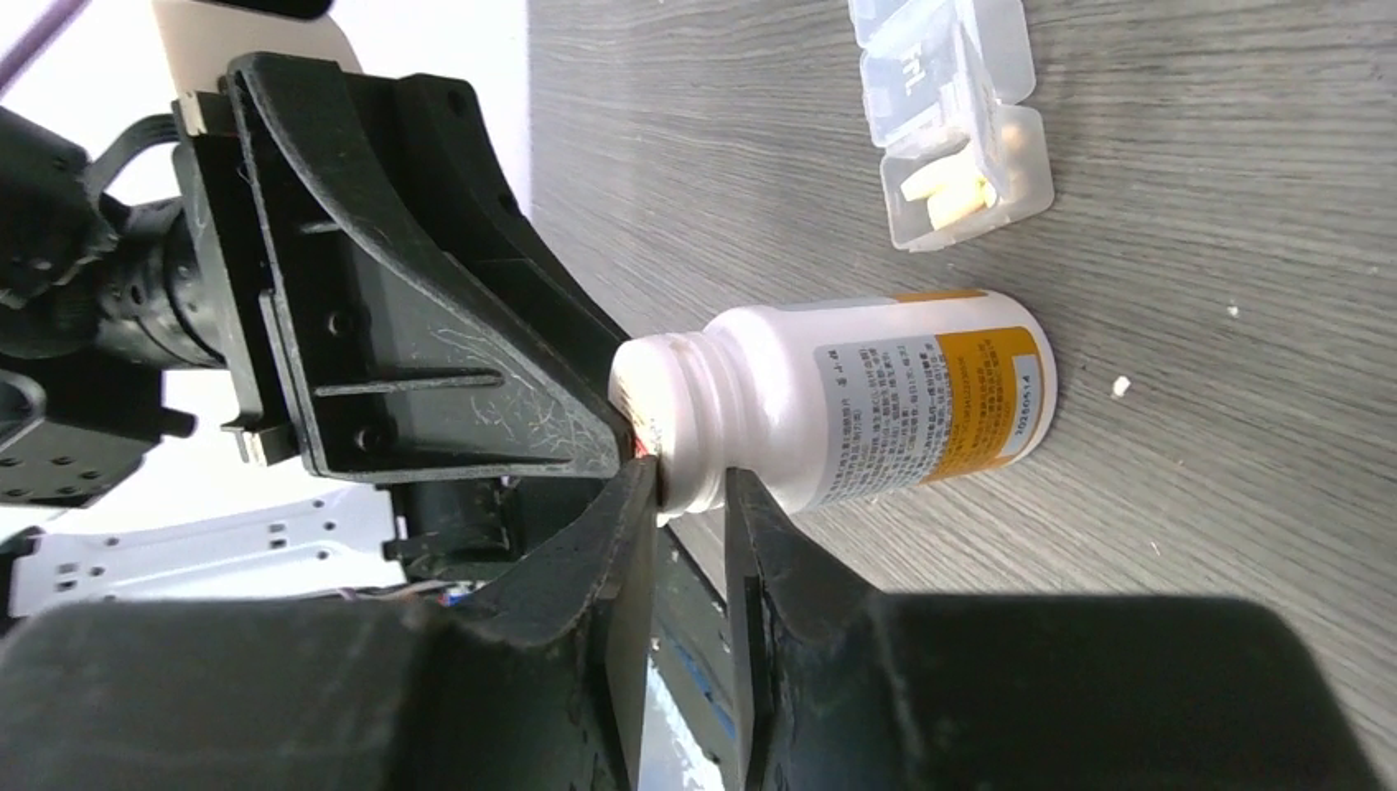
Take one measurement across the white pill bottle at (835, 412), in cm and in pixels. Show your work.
Real span ≈ 4.6 cm
Edges: (827, 302), (842, 497)
Apparent span = √((842 - 827)² + (497 - 302)²) = 196 px
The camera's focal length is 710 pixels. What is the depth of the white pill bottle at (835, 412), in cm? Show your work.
Depth = focal length × real span / apparent span = 710 × 4.6 / 196 = 16.7 cm
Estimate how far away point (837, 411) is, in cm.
15.0
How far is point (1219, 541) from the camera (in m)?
0.149
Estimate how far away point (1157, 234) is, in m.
0.153
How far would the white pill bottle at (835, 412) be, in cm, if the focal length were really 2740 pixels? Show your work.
Depth = focal length × real span / apparent span = 2740 × 4.6 / 196 = 64.3 cm
